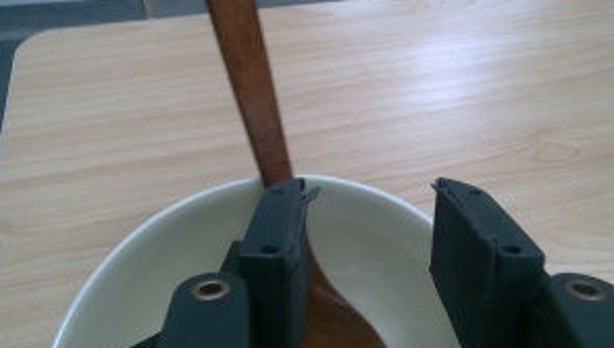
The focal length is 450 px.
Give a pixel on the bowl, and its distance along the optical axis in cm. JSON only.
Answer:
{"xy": [121, 255], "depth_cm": 12.9}

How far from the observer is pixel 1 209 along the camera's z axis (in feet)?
0.720

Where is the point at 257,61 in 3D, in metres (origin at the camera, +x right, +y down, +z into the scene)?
(-0.016, -0.036, 0.149)

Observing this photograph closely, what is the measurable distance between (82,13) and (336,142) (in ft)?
4.336

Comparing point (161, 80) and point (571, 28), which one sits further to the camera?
point (571, 28)

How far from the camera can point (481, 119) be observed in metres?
0.278

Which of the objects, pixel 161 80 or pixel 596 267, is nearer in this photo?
pixel 596 267

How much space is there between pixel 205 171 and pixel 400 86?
139 millimetres

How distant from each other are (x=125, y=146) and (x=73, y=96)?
5.5 cm

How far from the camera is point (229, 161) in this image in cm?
24.6

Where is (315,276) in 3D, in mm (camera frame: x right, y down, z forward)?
(3, 31, 136)

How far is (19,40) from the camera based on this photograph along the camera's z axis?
1.294m

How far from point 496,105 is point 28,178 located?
0.272 meters

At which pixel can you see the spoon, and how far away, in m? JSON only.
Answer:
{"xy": [248, 67], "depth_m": 0.148}

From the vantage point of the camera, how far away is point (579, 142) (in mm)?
268

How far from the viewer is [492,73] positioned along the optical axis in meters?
0.309

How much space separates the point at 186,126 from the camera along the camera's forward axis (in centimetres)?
26.2

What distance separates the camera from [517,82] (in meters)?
0.304

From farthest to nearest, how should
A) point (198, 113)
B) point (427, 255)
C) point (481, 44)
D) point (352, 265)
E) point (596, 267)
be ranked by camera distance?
point (481, 44)
point (198, 113)
point (596, 267)
point (352, 265)
point (427, 255)
